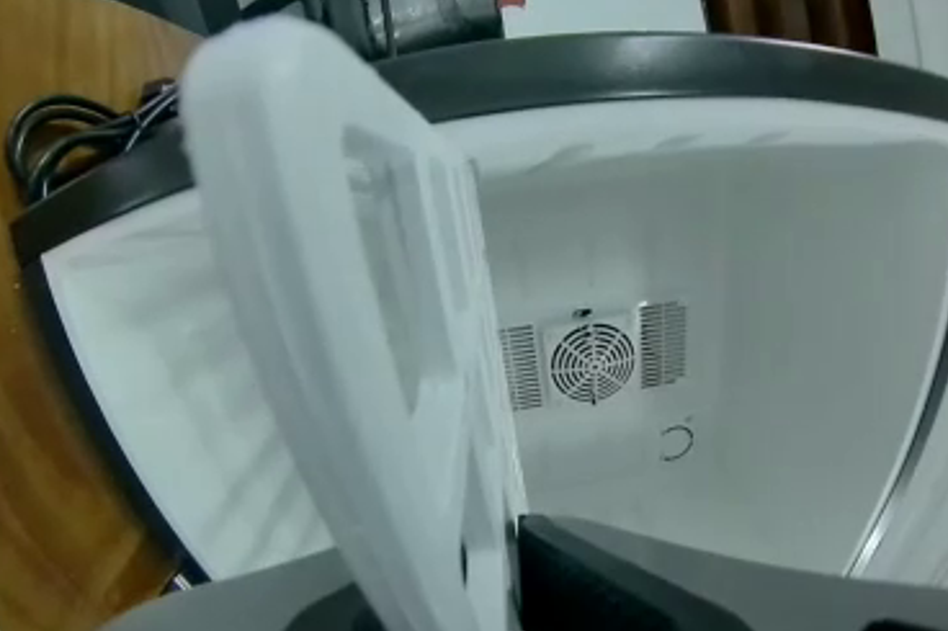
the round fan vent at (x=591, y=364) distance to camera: 0.36 m
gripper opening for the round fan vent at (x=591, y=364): 0.08 m
